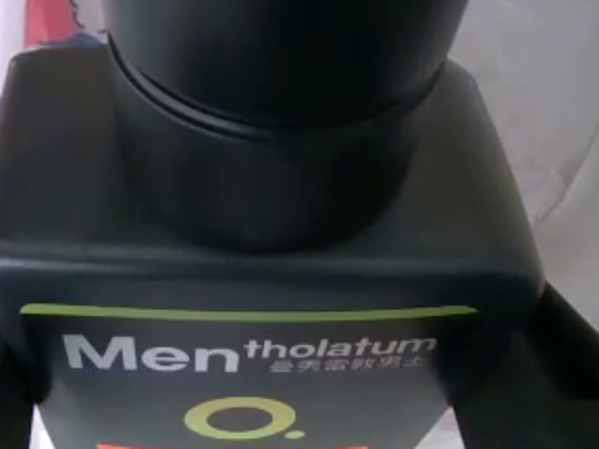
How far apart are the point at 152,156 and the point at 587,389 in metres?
0.063

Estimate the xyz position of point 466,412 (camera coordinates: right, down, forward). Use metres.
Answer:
(0.025, 0.028, 0.108)

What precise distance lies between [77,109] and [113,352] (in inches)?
1.28

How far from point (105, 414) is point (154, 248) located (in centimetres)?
3.9

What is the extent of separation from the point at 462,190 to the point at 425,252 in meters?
0.011

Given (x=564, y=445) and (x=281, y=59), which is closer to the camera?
(x=281, y=59)

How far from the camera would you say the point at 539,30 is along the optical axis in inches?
9.74

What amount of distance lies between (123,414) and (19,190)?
0.042 meters

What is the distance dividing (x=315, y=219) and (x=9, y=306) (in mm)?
37

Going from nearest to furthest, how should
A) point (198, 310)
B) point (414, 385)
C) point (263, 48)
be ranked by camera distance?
point (263, 48)
point (198, 310)
point (414, 385)

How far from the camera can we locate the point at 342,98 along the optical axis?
6.6 cm

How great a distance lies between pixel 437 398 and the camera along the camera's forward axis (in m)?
0.106

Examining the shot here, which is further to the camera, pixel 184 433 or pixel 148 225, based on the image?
pixel 184 433

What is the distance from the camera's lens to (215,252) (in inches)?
3.04

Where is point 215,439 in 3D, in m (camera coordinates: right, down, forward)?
(-0.014, 0.036, 0.111)

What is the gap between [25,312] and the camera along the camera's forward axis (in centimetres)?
7.8

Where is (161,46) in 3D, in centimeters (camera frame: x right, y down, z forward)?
(-1.3, -1.7, 6.3)

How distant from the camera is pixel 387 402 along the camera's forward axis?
10.5cm

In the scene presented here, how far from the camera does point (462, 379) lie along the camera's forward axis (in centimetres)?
10.2

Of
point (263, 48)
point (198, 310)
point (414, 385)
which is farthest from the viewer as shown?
point (414, 385)

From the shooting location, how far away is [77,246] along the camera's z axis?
0.243 feet

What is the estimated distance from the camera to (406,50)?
0.065 metres

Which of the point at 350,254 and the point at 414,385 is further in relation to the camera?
the point at 414,385
